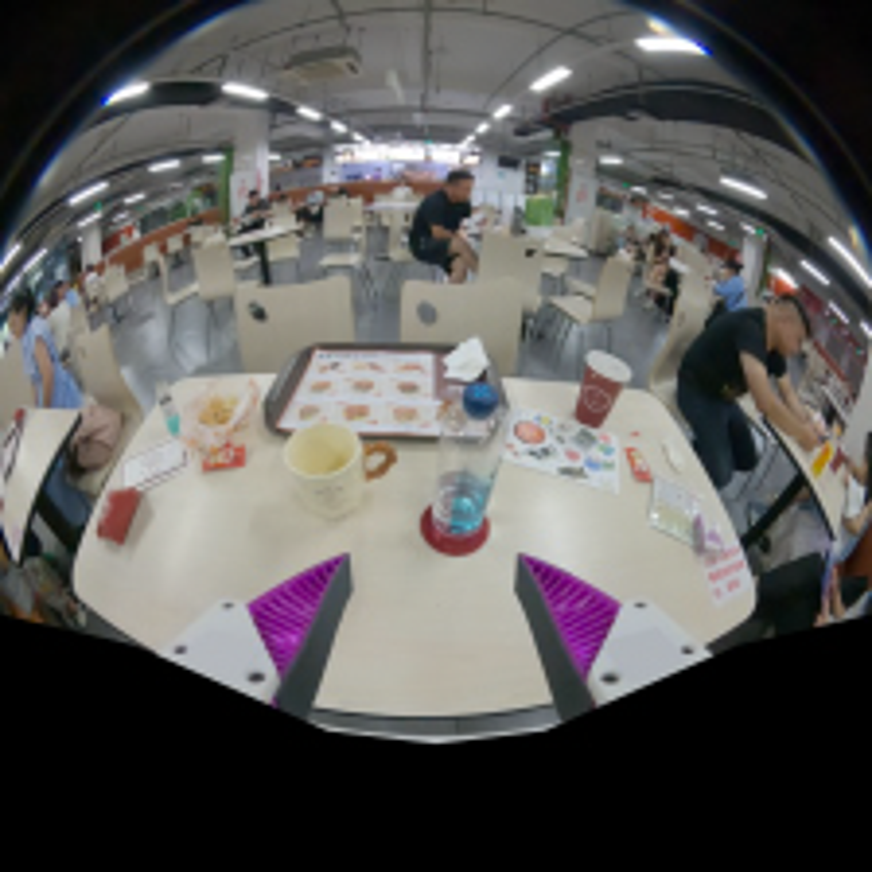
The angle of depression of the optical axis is 44 deg.
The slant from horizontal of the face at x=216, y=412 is 10 deg.
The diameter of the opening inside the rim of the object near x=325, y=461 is 0.086 meters.
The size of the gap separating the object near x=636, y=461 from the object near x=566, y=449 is 0.022 meters.
